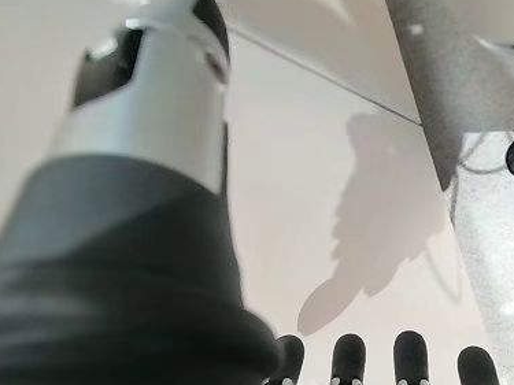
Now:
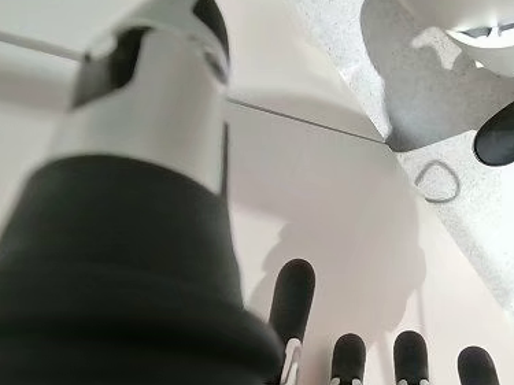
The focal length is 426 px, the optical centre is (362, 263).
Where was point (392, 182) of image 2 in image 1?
[414, 166]
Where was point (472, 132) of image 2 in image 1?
[510, 137]
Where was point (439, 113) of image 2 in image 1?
[484, 109]
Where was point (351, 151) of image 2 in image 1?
[382, 123]
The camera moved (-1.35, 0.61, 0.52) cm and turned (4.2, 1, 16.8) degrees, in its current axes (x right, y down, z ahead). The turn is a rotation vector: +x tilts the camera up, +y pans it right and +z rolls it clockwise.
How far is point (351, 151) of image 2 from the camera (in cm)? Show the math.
In image 1: (382, 123)
Lens distortion: small
With the camera's turn undone = (382, 123) rotated by (-4.2, -1, -16.8) degrees = (338, 158)
Parallax in x = 338 - 351 = -13 px
Pixels from centre = 338 - 362 = -24 px
Depth = (focal length · move right - pixels from centre · move ahead) / parallax = (426 · (-1.35) - (-24) · 0.52) / (-13) = (-575.1 - (-12.48)) / (-13) = -562.62 / (-13) = 43.3 cm
